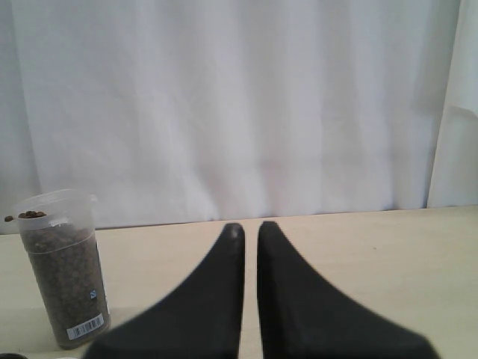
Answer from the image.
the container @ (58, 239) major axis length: 18 cm
